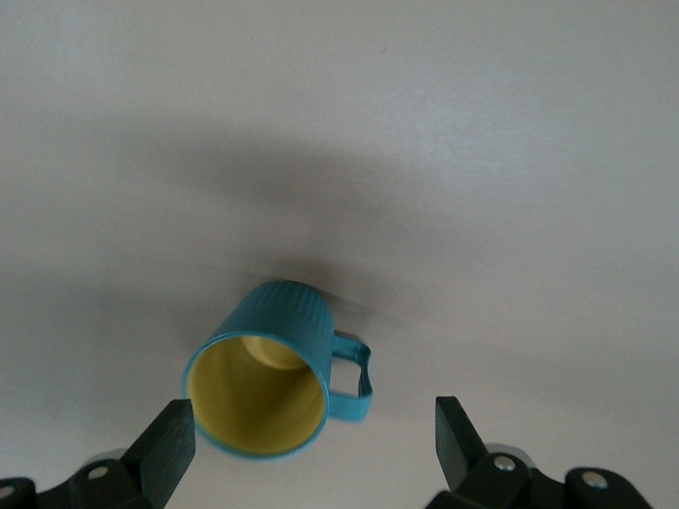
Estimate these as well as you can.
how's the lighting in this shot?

dim and soft, with blurry shadows

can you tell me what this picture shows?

a blue mug with a yellow inside sits on a plain pale surface, with two dark gripper fingers at the bottom of the view.

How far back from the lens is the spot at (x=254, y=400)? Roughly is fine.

284 millimetres

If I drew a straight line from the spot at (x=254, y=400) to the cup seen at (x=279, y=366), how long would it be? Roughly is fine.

43 millimetres

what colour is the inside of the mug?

the inside of the mug is yellow.

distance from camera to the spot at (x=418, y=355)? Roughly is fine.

315 millimetres

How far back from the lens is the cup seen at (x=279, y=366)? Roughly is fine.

323 millimetres

